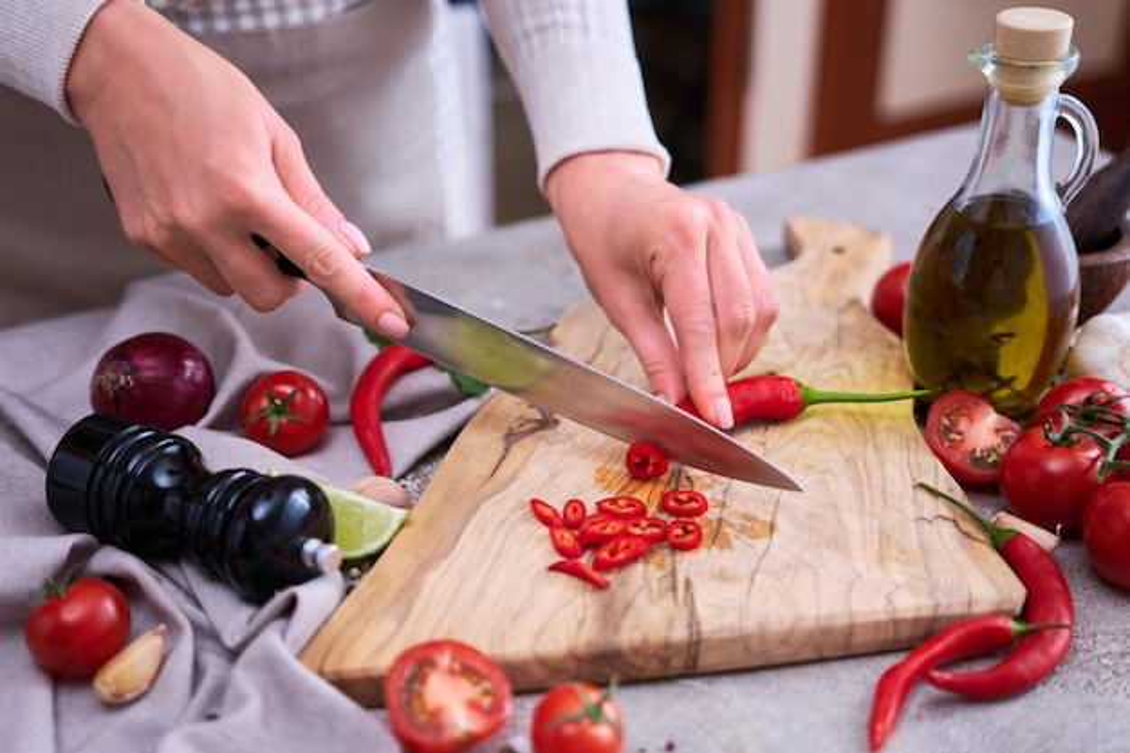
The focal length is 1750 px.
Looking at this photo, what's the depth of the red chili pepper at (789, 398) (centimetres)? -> roughly 77.3 cm
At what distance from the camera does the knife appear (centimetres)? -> roughly 74.6 cm
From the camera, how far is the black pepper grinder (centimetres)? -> roughly 68.0 cm
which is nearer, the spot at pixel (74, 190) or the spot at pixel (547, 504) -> the spot at pixel (547, 504)
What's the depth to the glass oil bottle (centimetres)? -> roughly 74.3 cm
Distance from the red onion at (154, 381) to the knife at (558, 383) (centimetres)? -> roughly 17.9 cm
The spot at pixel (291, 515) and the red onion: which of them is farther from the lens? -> the red onion
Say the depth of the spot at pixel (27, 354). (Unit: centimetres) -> roughly 86.6 cm
